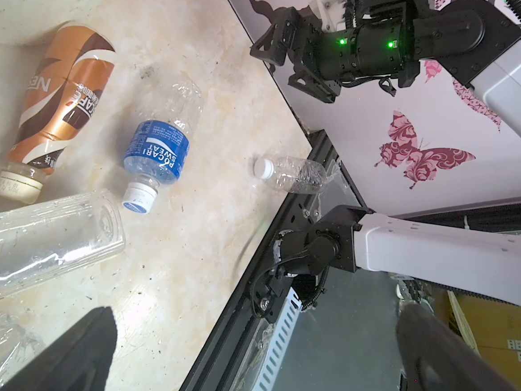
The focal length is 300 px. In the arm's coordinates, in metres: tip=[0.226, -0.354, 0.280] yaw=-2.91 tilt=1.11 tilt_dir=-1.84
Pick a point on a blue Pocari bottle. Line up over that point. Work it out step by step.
Blue Pocari bottle: at (158, 148)
Where the gripper would land: (44, 313)
Error right in the picture ~ 0.055 m
Error up in the picture ~ 0.147 m
Picture right, in the arm's axes = (cos(yaw), sin(yaw)) = (cos(-2.91), sin(-2.91)) = (-0.973, -0.230)
Picture up, in the arm's axes = (-sin(yaw), cos(yaw)) = (0.230, -0.973)
Move = error right * picture right + error up * picture up = 0.055 * (-0.973, -0.230) + 0.147 * (0.230, -0.973) = (-0.020, -0.156) m
Goal = tip + move = (0.226, -0.354) + (-0.020, -0.156) = (0.206, -0.510) m
Distance to move = sqrt((-0.020)**2 + (-0.156)**2) = 0.157 m
Lined up already (within 0.02 m)? 0.157 >= 0.02, so no
